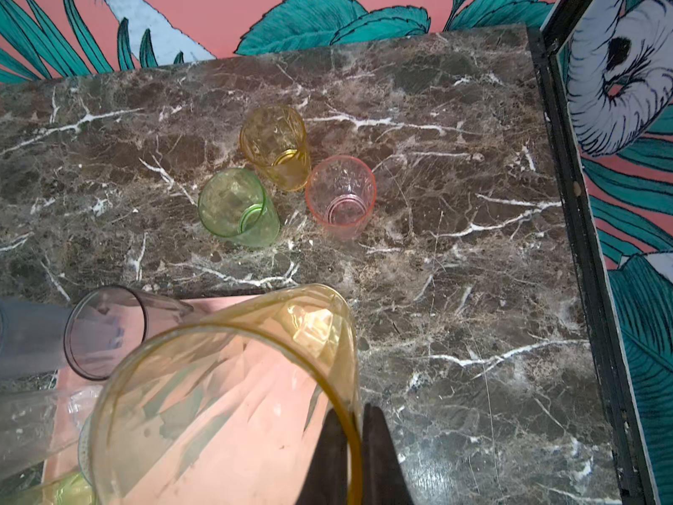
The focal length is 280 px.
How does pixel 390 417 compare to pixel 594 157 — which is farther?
pixel 594 157

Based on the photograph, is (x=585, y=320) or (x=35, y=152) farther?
(x=35, y=152)

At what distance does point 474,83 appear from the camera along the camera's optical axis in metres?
0.443

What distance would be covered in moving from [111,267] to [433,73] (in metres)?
0.579

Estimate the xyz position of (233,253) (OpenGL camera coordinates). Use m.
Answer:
(-0.153, -0.002, -0.434)

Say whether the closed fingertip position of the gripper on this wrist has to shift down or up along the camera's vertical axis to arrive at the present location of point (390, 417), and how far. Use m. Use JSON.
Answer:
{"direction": "down", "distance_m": 0.145}

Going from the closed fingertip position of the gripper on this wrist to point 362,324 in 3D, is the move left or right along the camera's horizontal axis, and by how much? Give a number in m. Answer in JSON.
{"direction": "right", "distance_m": 0.032}

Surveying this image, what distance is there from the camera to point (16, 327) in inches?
11.82

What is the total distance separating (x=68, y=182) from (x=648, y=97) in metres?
0.844

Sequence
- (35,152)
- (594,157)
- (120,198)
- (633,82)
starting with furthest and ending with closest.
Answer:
(35,152) > (120,198) > (594,157) > (633,82)

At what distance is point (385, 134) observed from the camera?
44.4 centimetres

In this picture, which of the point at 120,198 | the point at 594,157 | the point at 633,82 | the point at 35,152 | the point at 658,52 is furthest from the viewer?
the point at 35,152

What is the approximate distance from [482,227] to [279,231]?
29.3 cm

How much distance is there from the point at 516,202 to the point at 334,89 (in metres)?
0.326

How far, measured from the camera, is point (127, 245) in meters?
0.460

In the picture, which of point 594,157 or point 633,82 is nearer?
point 633,82

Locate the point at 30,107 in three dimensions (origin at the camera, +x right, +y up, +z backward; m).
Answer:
(-0.544, 0.241, -0.545)

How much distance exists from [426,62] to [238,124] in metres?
0.321

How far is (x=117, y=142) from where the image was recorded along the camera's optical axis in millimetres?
505

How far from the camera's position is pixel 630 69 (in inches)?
13.96

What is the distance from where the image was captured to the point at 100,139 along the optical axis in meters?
0.511

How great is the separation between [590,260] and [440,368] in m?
0.283

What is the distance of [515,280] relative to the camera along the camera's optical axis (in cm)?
37.0

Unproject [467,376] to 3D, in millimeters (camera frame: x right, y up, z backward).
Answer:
(169, -150, -353)

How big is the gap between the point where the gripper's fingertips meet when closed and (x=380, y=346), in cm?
29.6

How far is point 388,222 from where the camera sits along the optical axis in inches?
16.24

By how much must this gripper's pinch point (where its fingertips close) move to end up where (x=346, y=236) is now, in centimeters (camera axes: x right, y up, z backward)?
(1.1, 7.3, -31.7)
